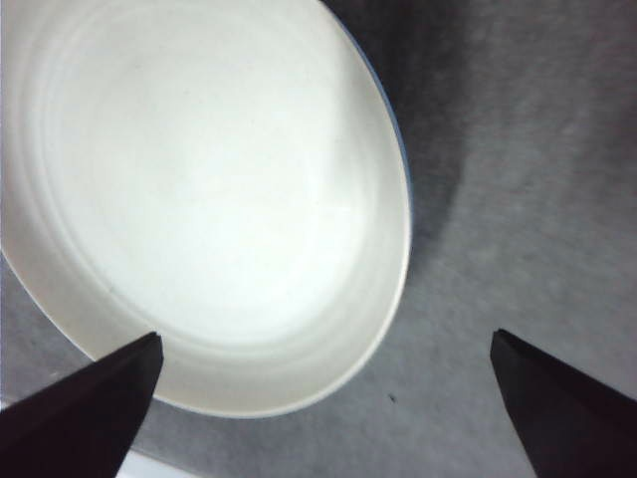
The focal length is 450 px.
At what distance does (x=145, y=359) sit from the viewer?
0.373 ft

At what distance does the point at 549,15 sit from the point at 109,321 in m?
0.246

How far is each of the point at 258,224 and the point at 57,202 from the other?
11.0 centimetres

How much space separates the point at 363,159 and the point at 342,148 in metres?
0.011

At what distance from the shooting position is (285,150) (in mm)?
194

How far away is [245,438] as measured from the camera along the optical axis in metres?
0.272

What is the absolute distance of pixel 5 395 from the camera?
0.335m

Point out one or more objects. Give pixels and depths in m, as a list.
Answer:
- white plate (200, 199): 0.215 m

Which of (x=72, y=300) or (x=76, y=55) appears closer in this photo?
(x=76, y=55)

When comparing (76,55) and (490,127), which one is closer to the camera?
(490,127)

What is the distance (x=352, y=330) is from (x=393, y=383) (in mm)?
49

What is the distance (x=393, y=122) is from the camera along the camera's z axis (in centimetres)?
15.3

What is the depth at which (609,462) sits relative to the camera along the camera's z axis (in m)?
0.078

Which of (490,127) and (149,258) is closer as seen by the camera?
(490,127)

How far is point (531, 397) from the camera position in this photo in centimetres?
10.2

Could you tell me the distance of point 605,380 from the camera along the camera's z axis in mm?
190

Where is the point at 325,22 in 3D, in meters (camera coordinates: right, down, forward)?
(0.000, -0.072, 0.152)

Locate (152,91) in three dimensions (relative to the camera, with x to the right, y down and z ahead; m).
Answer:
(-0.077, -0.065, 0.199)
